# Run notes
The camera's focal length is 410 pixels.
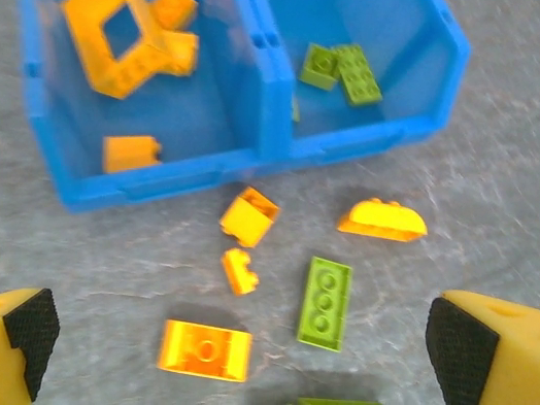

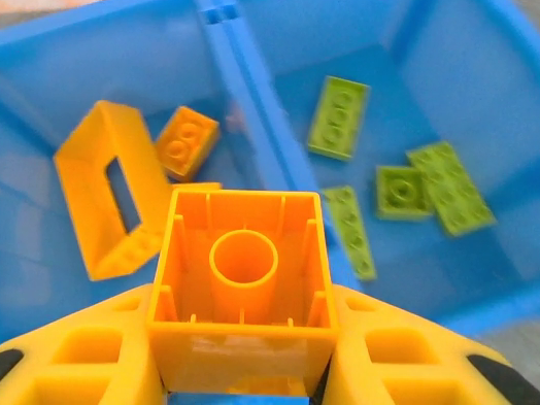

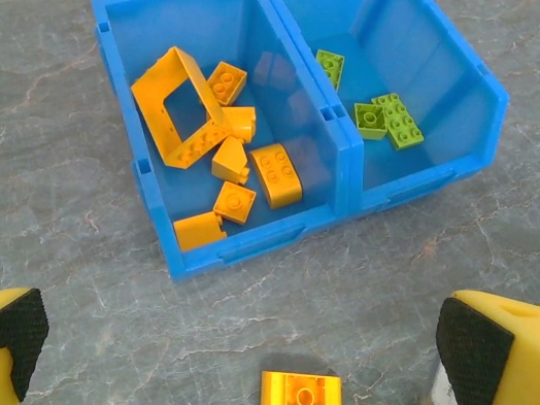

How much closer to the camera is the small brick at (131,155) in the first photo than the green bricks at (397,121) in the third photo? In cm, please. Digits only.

10.8

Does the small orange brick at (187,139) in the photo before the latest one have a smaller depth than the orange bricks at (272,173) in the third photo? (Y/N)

Y.

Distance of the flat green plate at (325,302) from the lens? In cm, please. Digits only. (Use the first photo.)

31.3

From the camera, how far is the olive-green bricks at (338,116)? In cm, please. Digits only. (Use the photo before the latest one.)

30.7

